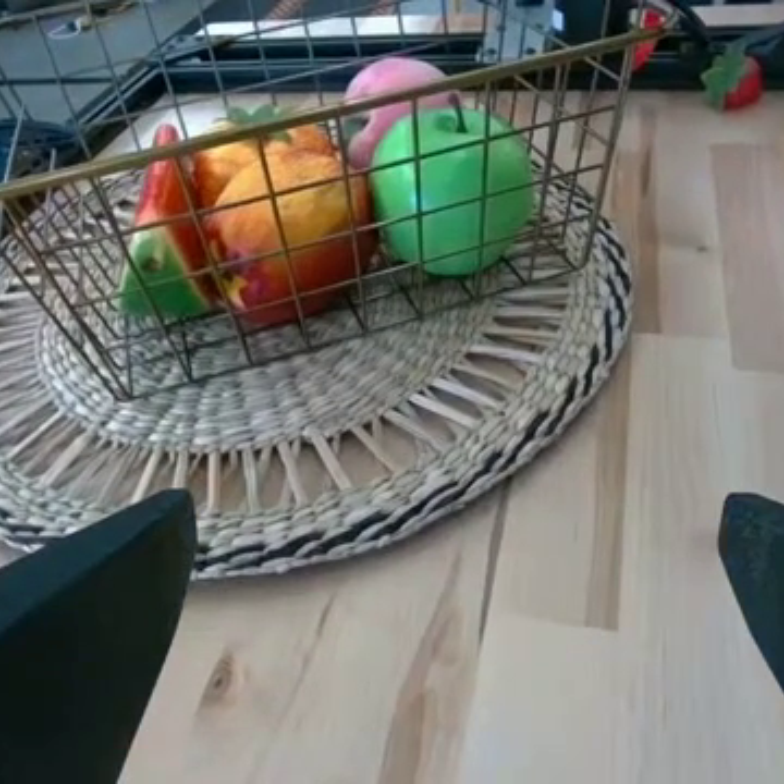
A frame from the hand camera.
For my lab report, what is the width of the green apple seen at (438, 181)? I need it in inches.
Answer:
2.9 inches
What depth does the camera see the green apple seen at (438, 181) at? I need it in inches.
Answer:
12.5 inches
